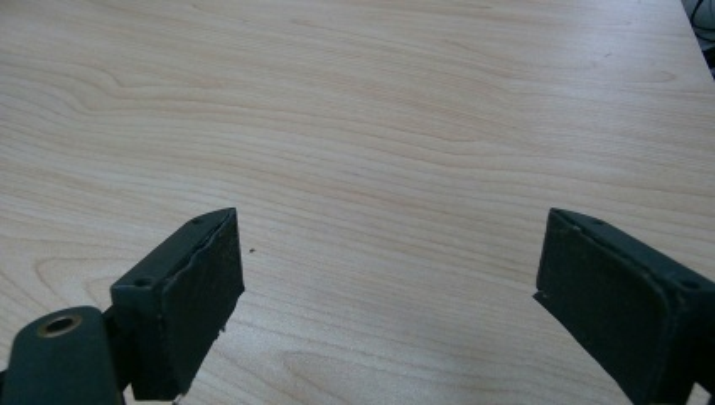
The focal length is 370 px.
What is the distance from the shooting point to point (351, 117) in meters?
0.203

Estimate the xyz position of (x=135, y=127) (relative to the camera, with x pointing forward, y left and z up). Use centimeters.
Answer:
(20.5, 12.4, 4.2)

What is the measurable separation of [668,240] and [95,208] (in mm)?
252

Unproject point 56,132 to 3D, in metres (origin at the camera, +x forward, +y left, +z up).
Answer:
(0.205, 0.169, 0.039)

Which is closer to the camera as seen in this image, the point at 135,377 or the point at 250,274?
the point at 135,377

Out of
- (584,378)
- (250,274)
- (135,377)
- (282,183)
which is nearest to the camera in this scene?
(135,377)

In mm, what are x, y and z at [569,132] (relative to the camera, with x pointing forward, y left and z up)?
(191, -111, 36)

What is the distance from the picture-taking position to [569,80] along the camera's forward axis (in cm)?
21.8

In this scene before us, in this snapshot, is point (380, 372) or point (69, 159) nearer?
point (380, 372)

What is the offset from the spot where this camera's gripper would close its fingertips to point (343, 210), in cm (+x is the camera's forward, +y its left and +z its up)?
(5.3, 1.5, 0.3)

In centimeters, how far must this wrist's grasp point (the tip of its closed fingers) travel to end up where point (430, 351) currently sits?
5.0

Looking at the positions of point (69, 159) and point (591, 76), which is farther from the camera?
point (591, 76)

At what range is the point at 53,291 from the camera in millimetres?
145

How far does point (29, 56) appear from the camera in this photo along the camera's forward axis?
10.13 inches

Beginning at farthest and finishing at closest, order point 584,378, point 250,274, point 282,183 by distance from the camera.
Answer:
point 282,183 → point 250,274 → point 584,378

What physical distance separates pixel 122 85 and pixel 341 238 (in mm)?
184

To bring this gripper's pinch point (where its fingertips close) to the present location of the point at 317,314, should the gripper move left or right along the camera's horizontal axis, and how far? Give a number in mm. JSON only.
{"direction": "left", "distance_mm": 23}

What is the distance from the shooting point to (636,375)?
65mm

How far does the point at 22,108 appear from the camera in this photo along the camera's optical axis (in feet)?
0.721

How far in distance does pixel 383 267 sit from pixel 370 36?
0.180 metres

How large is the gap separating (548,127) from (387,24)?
140 mm

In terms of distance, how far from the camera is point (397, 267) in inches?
5.79

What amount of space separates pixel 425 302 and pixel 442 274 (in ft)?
0.046

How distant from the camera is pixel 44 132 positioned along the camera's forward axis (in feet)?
0.673

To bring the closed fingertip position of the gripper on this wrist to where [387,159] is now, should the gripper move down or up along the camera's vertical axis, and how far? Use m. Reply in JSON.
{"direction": "up", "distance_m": 0.028}

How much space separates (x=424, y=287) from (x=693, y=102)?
193 millimetres

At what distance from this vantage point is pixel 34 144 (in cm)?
20.0
